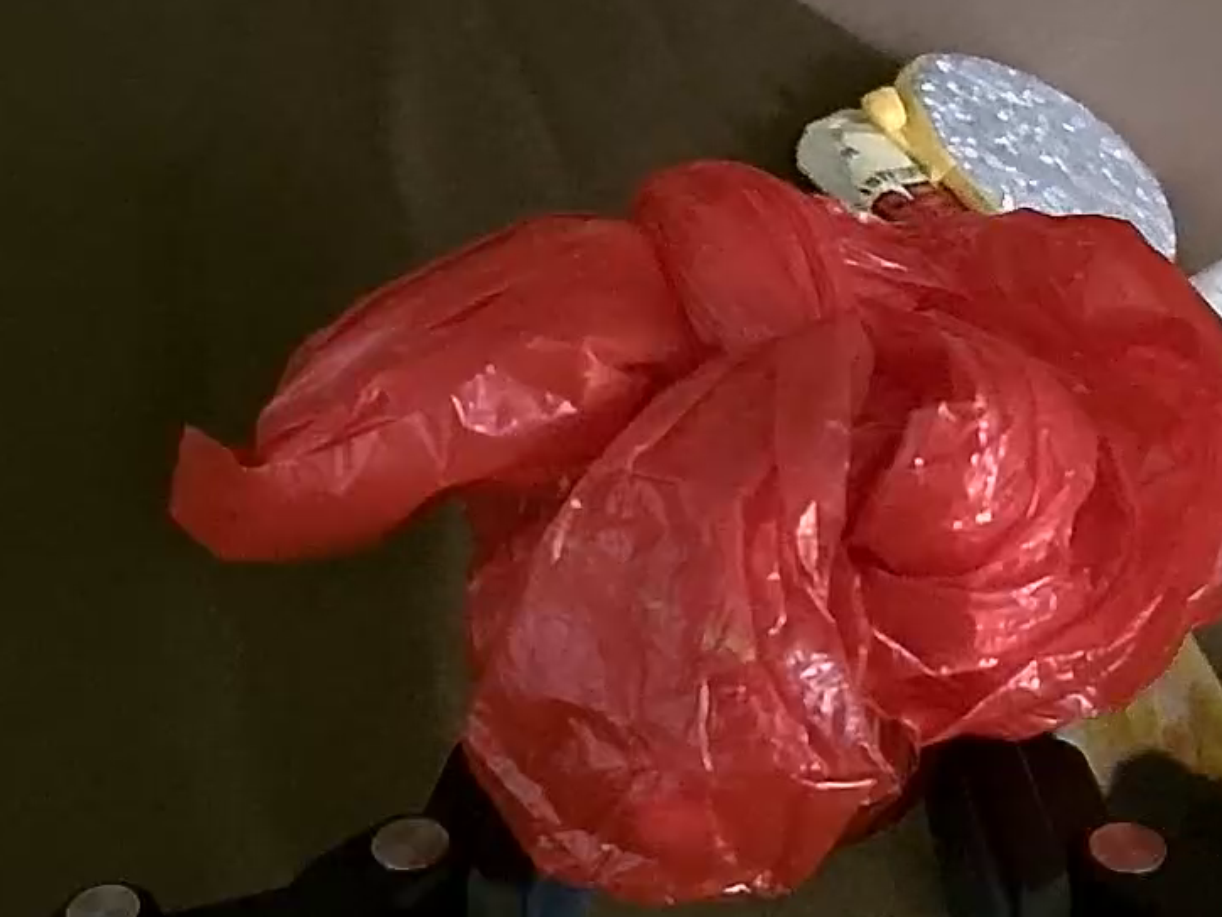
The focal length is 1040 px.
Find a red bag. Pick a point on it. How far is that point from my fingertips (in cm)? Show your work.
Where the fingertips would meet: pixel (760, 644), depth ≈ 13.1 cm
Red bag: pixel (821, 495), depth ≈ 7.7 cm
Ahead = object depth - fingertip depth = 7.7 - 13.1 = -5.4 cm
Right of the fingertips ≈ 0.5 cm
Down from the fingertips ≈ -2.6 cm
Straight-line distance = √(ahead² + right² + down²) = √((-5.4)² + 0.5² + (-2.6)²) = 6.0 cm
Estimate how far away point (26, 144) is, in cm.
18.1
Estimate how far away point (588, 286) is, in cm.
9.3
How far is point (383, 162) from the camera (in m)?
0.23
